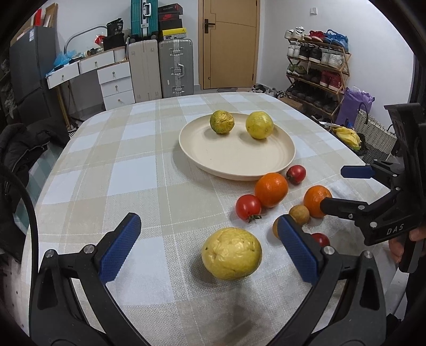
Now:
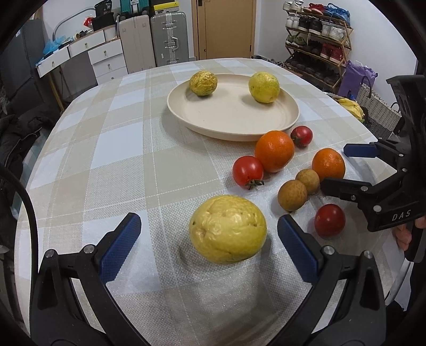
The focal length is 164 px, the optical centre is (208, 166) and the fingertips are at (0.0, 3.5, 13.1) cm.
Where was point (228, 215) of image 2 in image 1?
[233, 243]
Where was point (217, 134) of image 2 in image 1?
[223, 174]
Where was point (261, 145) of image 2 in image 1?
[260, 186]
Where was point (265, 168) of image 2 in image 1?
[263, 204]
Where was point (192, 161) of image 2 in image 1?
[201, 197]
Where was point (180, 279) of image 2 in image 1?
[190, 293]
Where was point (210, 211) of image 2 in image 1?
[220, 240]
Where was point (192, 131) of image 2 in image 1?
[201, 170]
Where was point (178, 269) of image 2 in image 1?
[189, 285]
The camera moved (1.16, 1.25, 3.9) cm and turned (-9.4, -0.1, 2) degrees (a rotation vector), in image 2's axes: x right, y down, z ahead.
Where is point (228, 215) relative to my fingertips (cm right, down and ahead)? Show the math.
Match in image 1: (233, 243)
Lens distortion: small
Corrected for the turn = (233, 243) rotated by (9.4, 0.1, -2) degrees = (234, 211)
Parallax in x = 234 - 228 = 6 px, too small to triangulate
Estimated depth: about 10.9 cm
Right of the camera: about 1.4 cm
Down from the camera: about 3.4 cm
Offset = (right, down, depth) - fingertips = (1.4, 3.4, 10.9) - (0.0, 3.5, 13.1) = (1.4, -0.1, -2.2) cm
Between the fingers? yes
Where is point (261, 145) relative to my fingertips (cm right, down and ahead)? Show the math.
Match in image 1: (260, 186)
Lens distortion: too large to triangulate
Estimated depth: about 18.3 cm
Right of the camera: about 6.2 cm
Down from the camera: about -2.4 cm
Offset = (right, down, depth) - fingertips = (6.2, -2.4, 18.3) - (0.0, 3.5, 13.1) = (6.2, -5.9, 5.2) cm
Between the fingers? no
